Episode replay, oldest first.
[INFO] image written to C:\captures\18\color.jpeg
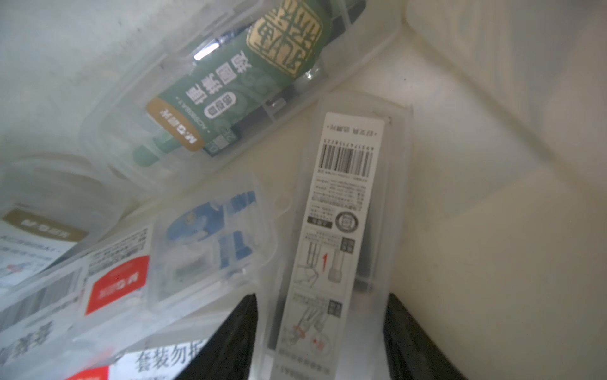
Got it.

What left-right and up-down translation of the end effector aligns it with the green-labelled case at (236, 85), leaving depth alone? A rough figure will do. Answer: The planar move that aligns the end effector with the green-labelled case at (236, 85) is 0.04m to the left and 0.08m up.
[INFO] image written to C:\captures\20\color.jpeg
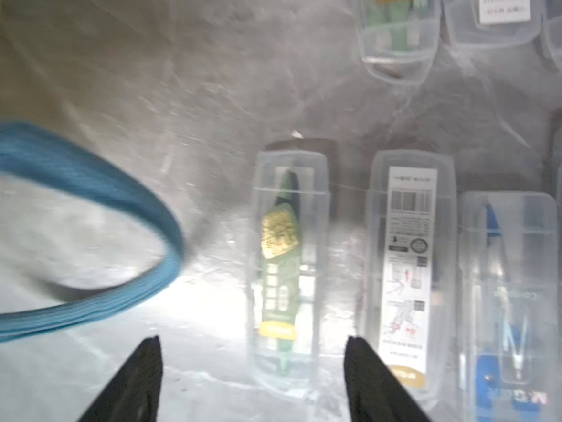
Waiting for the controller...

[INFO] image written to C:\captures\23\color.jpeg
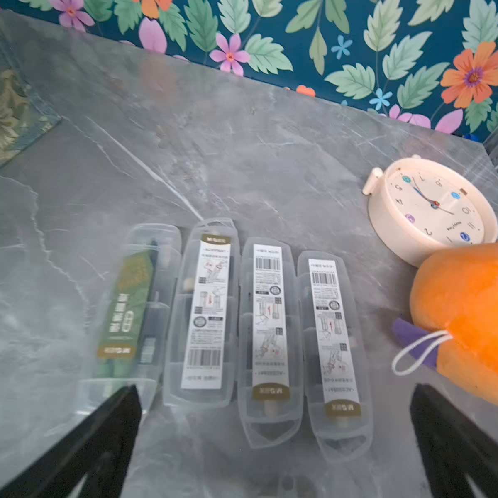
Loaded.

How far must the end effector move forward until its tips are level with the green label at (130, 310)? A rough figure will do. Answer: Along the gripper's pointing direction, the green label at (130, 310) lies ahead of the fingertips by 0.09m.
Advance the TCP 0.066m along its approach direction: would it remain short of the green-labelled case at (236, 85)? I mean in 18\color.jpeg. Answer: No.
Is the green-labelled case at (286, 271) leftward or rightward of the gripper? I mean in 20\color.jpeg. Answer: Measured against the claw, the green-labelled case at (286, 271) lies right.
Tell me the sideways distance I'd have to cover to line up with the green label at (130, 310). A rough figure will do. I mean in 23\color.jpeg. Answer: Centering the tool tip on the green label at (130, 310) calls for a sideways translation of 0.10m to the left.
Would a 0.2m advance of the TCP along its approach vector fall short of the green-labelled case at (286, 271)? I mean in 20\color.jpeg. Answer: No.
